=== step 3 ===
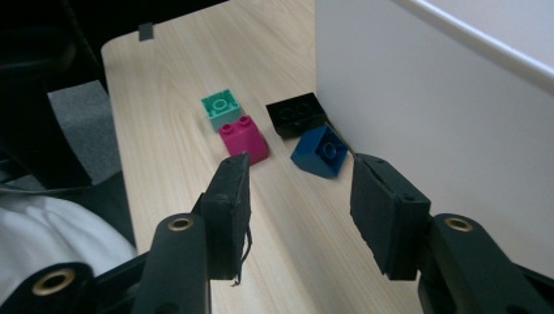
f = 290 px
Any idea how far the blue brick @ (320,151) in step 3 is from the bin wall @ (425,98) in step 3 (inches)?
roughly 4.2 inches
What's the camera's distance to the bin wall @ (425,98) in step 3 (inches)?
roughly 5.3 inches
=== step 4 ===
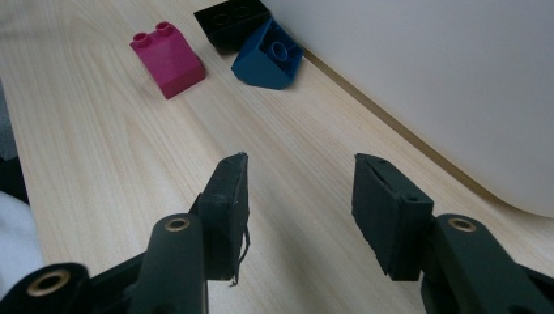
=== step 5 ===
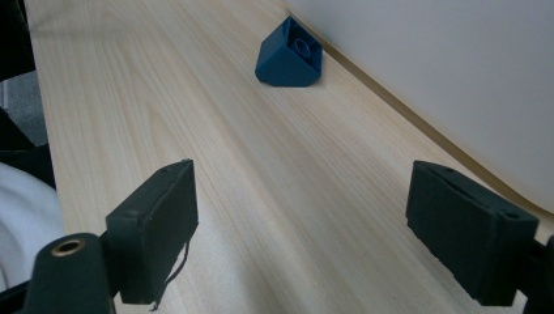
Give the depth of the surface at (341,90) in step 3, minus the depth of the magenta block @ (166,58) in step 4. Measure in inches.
1.2 inches
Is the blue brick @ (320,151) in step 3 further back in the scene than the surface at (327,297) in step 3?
yes
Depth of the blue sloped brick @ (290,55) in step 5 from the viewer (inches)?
roughly 6.8 inches
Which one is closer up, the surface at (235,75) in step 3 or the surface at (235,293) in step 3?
the surface at (235,293) in step 3
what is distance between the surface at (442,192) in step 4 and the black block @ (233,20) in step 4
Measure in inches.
roughly 6.8 inches
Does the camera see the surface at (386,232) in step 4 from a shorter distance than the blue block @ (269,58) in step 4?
yes
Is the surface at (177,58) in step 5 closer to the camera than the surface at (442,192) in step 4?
no
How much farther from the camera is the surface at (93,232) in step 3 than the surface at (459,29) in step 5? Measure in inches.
6.1 inches
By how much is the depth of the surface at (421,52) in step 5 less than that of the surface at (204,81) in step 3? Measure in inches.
8.0 inches
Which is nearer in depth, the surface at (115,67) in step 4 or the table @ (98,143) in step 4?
the table @ (98,143) in step 4
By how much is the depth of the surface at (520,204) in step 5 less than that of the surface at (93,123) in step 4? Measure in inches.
2.3 inches
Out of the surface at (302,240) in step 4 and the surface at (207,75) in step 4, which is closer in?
the surface at (302,240) in step 4
